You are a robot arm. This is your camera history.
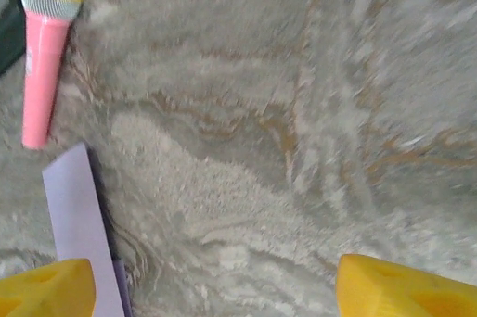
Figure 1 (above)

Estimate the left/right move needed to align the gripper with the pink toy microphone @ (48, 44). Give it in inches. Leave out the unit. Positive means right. -5.7
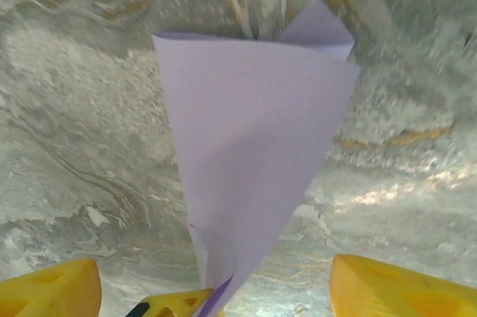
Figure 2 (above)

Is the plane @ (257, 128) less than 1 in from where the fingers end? No
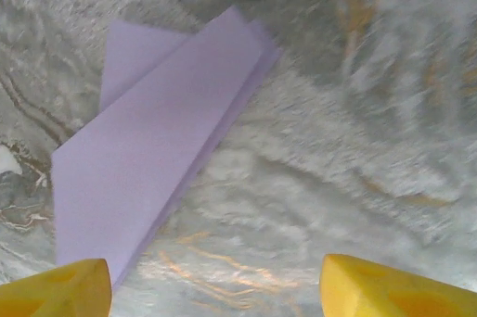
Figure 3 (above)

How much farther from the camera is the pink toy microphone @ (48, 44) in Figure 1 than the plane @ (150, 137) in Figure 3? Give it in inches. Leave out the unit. 5.5
